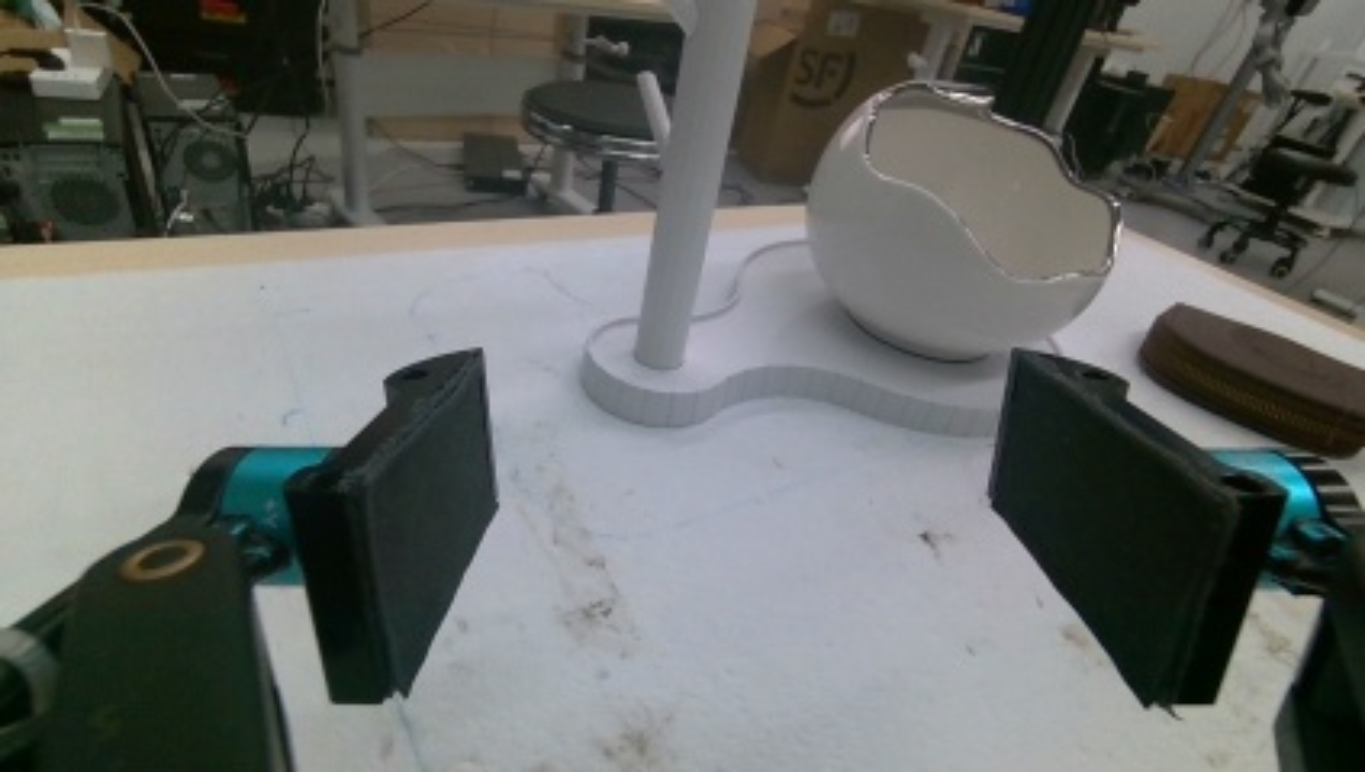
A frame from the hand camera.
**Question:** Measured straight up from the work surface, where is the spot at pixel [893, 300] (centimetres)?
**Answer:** Its height is 4.3 cm.

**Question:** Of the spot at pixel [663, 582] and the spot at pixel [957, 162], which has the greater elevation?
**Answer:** It's the spot at pixel [957, 162].

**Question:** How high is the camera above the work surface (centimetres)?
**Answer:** It's 16.2 cm up.

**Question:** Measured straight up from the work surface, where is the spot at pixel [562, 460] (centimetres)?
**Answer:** It's 0.0 cm up.

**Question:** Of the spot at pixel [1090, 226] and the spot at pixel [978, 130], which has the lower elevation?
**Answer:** It's the spot at pixel [1090, 226].

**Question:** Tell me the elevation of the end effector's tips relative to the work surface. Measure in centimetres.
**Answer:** I'd estimate 9.5 cm.

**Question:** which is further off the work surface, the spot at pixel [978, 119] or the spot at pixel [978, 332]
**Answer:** It's the spot at pixel [978, 119].

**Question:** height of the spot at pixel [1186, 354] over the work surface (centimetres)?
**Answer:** Its height is 2.0 cm.

